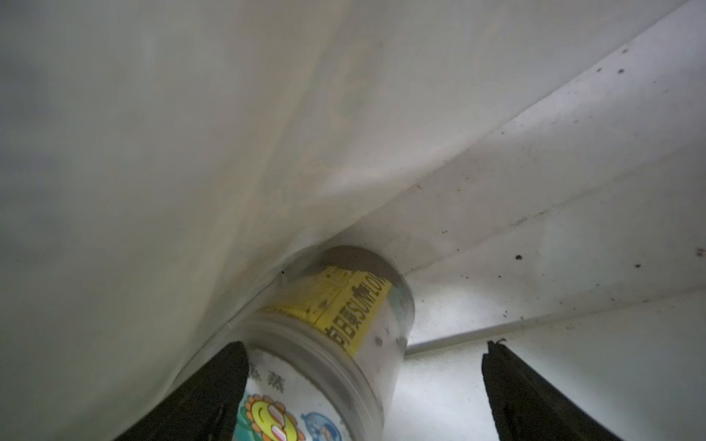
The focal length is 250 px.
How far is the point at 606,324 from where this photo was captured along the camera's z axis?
0.356 ft

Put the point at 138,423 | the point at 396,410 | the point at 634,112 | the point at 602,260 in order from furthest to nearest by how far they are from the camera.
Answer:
1. the point at 396,410
2. the point at 602,260
3. the point at 634,112
4. the point at 138,423

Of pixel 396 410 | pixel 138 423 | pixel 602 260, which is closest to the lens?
pixel 138 423

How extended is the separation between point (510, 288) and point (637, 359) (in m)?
0.049

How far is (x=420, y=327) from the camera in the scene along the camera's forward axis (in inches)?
6.31

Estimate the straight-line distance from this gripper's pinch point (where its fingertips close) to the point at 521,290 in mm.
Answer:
92

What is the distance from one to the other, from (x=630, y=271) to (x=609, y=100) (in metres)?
0.067

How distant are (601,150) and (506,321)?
85 millimetres

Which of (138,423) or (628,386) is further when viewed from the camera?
(628,386)

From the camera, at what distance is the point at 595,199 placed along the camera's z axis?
106 mm

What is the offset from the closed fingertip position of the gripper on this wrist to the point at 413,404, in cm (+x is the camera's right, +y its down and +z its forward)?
(3.3, 5.9, 6.1)

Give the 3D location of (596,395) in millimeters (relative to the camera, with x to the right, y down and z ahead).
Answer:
(101, 71, 106)

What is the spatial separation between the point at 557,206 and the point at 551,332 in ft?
0.188

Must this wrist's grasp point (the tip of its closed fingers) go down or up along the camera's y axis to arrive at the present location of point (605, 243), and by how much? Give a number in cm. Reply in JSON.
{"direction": "up", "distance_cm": 4.0}

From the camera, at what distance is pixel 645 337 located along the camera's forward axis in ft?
0.331

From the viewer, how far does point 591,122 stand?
9.6 cm

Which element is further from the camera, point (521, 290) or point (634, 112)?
point (521, 290)

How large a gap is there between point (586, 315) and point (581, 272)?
18mm

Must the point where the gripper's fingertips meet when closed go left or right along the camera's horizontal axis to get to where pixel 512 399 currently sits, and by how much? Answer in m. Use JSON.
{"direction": "right", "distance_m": 0.048}

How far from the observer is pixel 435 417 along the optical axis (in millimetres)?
147

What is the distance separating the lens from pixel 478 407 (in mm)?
133

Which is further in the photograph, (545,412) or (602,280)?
(602,280)

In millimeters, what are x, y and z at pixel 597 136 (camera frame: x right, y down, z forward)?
(93, -30, 97)

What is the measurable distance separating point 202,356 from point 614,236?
0.619ft

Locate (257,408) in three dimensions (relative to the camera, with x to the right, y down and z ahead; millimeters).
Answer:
(-40, 68, 95)

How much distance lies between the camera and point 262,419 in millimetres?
96

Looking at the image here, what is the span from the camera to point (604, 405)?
0.339 ft
